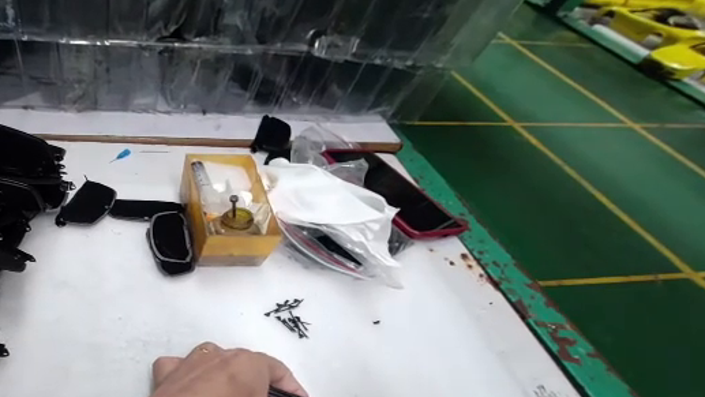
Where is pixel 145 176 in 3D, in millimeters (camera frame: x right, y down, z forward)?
(-190, -41, 413)

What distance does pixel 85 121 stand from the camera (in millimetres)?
458

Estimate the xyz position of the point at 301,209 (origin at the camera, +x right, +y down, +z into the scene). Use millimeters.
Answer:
(-38, 9, 377)

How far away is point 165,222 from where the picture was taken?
0.353 m

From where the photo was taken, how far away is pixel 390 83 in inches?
24.91

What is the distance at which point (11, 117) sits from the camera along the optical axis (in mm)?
419

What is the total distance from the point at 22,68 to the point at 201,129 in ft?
0.659

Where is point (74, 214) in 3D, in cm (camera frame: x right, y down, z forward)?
(-22.0, 0.1, 32.3)

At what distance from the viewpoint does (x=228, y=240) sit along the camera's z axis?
316mm

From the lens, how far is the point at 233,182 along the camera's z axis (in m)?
0.390

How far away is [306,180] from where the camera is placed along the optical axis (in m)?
0.404

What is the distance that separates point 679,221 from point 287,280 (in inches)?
21.46

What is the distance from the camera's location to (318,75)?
575mm

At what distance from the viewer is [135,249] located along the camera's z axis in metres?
0.324
